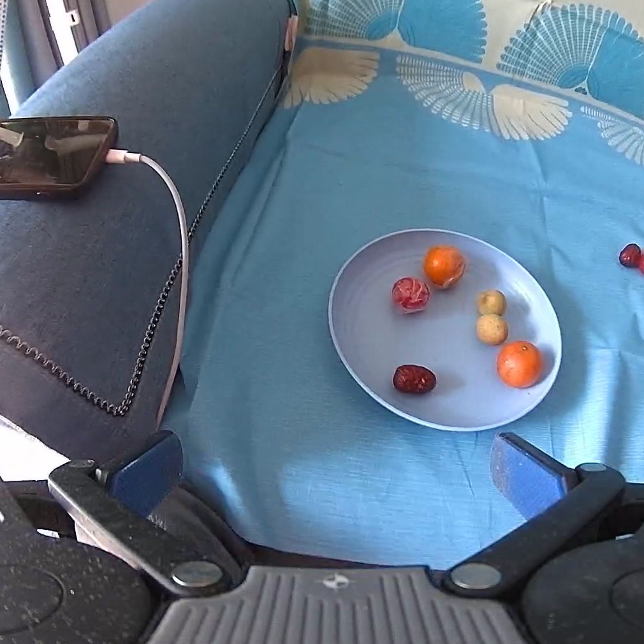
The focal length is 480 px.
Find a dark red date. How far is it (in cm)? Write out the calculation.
Location: (411, 377)
Edge pixels: (393, 377), (436, 382)
Apparent span = sqrt((436 - 393)**2 + (382 - 377)**2) = 43 px
Physical span ~ 3.4 cm
Depth = focal length * physical span / apparent span = 480 * 3.4 / 43 = 38.0 cm
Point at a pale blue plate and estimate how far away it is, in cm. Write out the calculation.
Location: (376, 336)
Edge pixels: (337, 276), (552, 383)
Apparent span = sqrt((552 - 337)**2 + (383 - 276)**2) = 240 px
Physical span ~ 20.2 cm
Depth = focal length * physical span / apparent span = 480 * 20.2 / 240 = 40.4 cm
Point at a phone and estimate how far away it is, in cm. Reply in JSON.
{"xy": [32, 155], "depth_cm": 25.9}
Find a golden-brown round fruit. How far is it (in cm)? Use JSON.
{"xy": [493, 331], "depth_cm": 38.4}
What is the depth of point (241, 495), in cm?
30.9
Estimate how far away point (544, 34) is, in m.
0.571
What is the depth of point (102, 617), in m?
0.047
